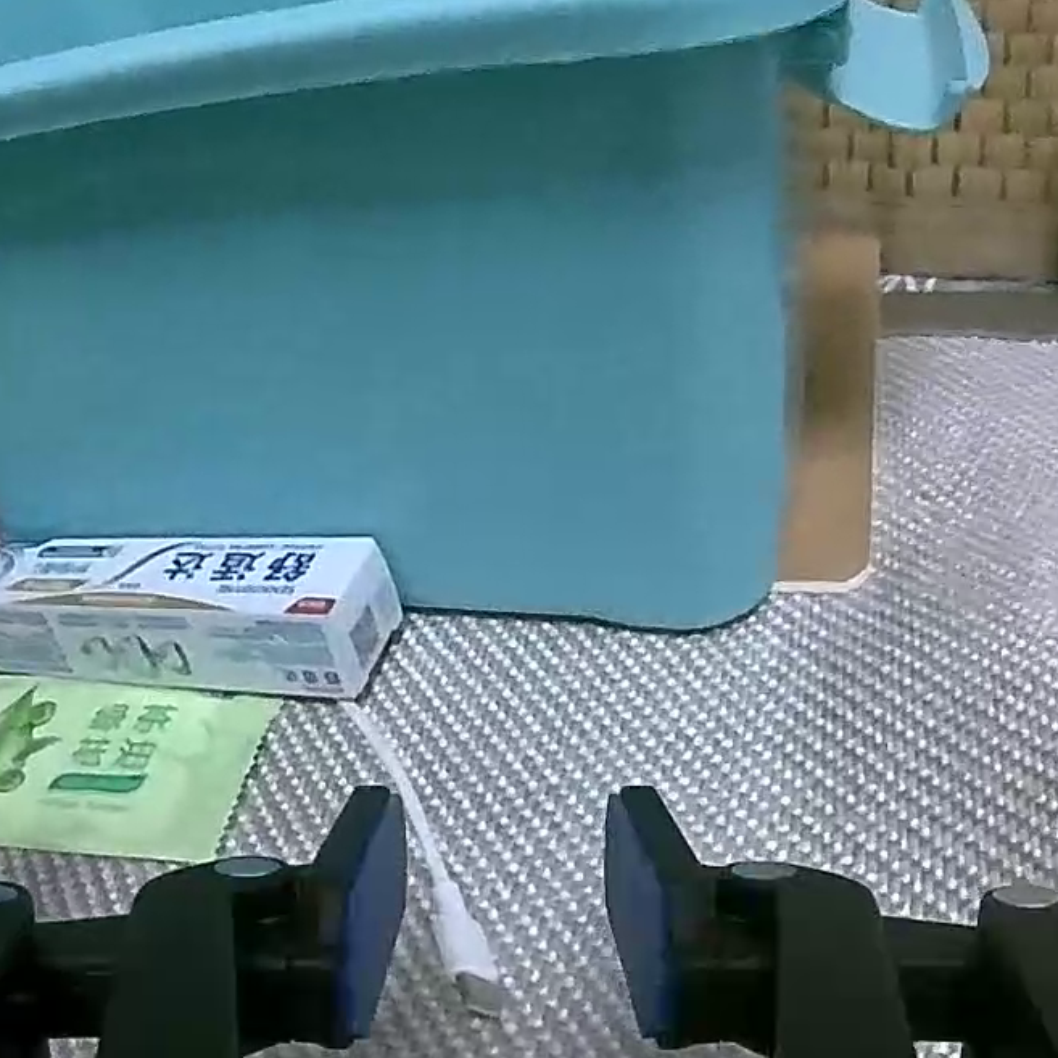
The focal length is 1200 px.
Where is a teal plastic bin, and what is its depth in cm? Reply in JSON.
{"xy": [380, 208], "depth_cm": 21.5}
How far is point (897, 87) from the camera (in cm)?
22.4
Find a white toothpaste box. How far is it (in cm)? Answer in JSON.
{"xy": [200, 615], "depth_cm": 27.1}
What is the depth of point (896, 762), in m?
0.231
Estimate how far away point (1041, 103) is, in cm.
36.7
